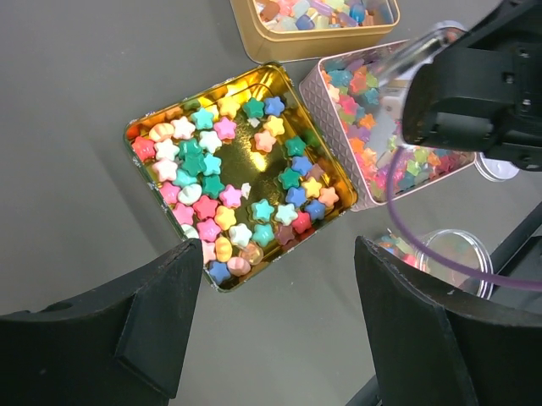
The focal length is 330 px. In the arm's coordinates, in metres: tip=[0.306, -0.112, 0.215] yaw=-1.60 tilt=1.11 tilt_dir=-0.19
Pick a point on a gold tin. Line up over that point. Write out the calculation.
Gold tin: pixel (268, 80)
Where the gripper would land: (223, 260)
Offset right in the picture ≈ 0.040 m
Offset up in the picture ≈ 0.192 m
Picture right, in the arm's axes = (cos(yaw), sin(yaw)) = (cos(-1.60), sin(-1.60)) = (-0.029, -1.000)
Picture up, in the arm's axes = (-sin(yaw), cos(yaw)) = (1.000, -0.029)
Move = offset right · picture right + offset up · picture up = 0.040 · (-0.029, -1.000) + 0.192 · (1.000, -0.029) = (0.191, -0.046) m
New position = tip + move = (0.306, -0.112) + (0.191, -0.046) = (0.497, -0.158) m
Length of the move = √(0.191² + (-0.046)²) = 0.196 m
Lined up before the move (within 0.02 m)? 0.196 ≥ 0.02, so no
